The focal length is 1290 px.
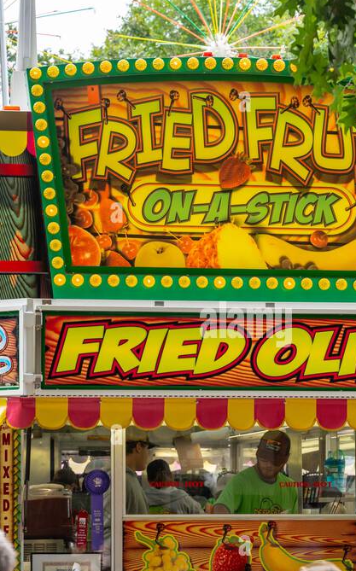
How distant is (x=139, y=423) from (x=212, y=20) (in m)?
15.1

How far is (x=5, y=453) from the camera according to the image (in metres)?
8.83

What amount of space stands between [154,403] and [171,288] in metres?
1.02

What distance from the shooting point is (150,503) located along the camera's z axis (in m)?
9.18

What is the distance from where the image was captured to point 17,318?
26.4ft

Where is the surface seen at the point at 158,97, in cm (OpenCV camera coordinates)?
(-13, -128, 892)

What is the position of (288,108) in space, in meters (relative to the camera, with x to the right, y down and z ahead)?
(0.77, -1.22, 8.97)

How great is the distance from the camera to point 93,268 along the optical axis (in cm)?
877

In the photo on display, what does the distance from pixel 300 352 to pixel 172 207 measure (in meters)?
1.44

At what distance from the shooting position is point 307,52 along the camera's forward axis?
7418mm

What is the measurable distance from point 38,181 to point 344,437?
9.59 feet

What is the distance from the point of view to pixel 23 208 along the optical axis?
888 centimetres

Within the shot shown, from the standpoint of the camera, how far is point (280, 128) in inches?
353

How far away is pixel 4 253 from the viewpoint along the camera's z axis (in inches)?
349

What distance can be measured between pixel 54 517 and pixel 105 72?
310 centimetres

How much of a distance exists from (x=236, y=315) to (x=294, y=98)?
1.72 m

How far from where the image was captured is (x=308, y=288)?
8.86 m

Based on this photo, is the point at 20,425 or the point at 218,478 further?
the point at 218,478

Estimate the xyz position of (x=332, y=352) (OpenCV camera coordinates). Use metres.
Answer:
(0.99, 0.43, 8.21)
